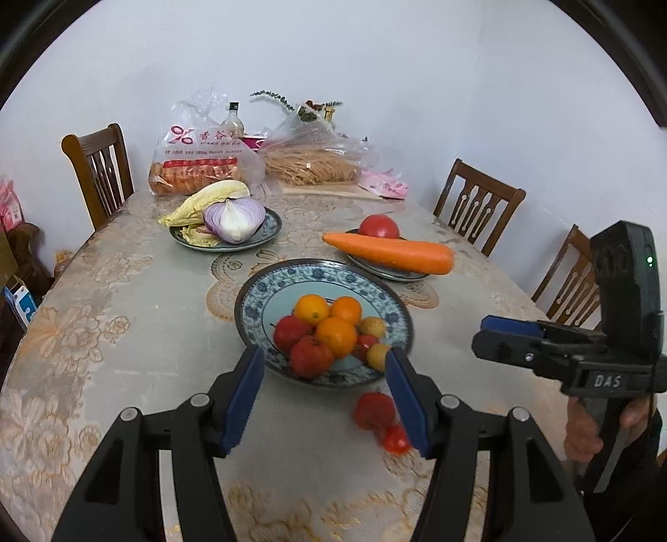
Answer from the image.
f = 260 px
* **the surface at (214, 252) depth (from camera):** 12.9 in
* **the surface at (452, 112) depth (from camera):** 43.4 in
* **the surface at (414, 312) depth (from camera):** 11.8 in
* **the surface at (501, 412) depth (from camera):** 7.4 in
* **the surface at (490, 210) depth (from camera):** 36.6 in
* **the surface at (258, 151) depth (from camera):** 26.1 in
